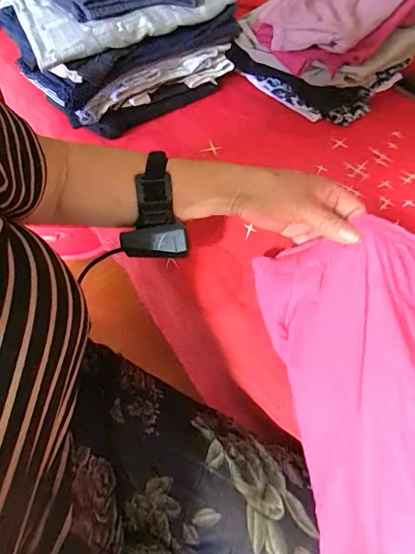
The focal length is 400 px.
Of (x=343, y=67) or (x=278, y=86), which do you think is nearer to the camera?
(x=343, y=67)

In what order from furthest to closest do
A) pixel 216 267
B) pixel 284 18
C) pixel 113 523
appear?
pixel 284 18 → pixel 216 267 → pixel 113 523

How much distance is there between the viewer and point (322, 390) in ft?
1.308

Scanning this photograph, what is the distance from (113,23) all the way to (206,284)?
0.338 meters

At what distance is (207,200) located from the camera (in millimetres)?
413

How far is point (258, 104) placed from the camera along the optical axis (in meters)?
0.632

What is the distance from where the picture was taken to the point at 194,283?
473mm

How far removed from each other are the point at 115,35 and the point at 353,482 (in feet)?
1.663

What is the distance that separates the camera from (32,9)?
43.5 centimetres

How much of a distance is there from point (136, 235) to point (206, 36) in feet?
1.153

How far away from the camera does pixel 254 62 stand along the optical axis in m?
0.591

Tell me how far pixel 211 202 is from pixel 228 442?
0.218m

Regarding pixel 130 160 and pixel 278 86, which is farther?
pixel 278 86

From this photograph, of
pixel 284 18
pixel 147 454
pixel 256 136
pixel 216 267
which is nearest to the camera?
pixel 147 454

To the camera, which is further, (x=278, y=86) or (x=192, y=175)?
(x=278, y=86)

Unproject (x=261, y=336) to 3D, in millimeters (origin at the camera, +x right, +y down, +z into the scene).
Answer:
(49, 51, 435)

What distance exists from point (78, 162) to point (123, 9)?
0.739 ft

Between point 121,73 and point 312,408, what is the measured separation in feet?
1.456

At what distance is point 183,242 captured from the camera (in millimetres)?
411

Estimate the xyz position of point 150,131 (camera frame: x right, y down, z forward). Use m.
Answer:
(-0.090, -0.230, 0.597)

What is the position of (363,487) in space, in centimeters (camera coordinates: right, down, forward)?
(11.4, 15.1, 37.8)

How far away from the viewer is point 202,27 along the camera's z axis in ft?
1.710

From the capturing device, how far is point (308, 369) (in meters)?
0.405
